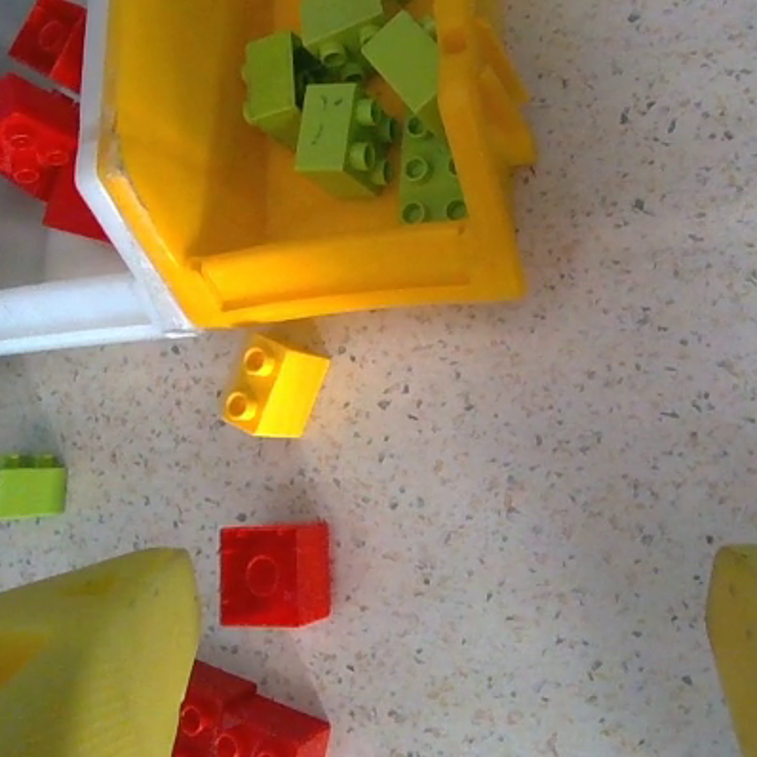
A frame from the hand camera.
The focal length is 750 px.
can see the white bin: yes
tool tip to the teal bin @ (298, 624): not in this picture
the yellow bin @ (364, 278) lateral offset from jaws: 1.0 in to the left
